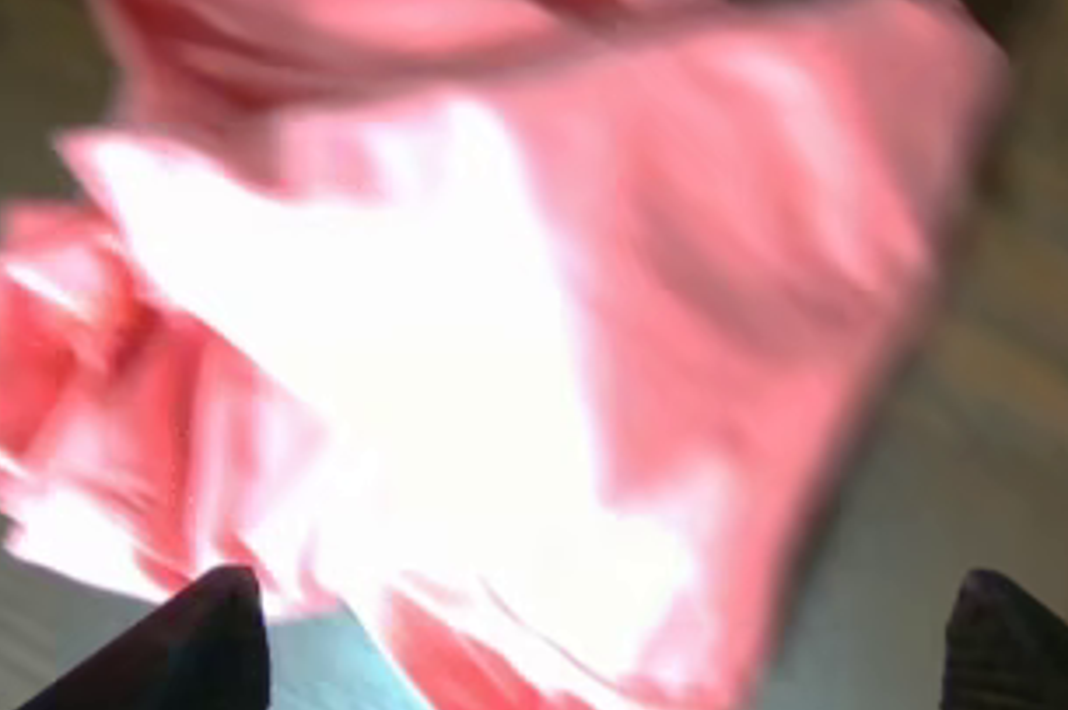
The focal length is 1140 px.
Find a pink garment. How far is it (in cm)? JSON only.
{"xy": [442, 337], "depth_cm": 19.9}
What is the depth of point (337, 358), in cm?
20.8
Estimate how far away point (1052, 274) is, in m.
0.248
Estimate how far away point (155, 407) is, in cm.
24.7
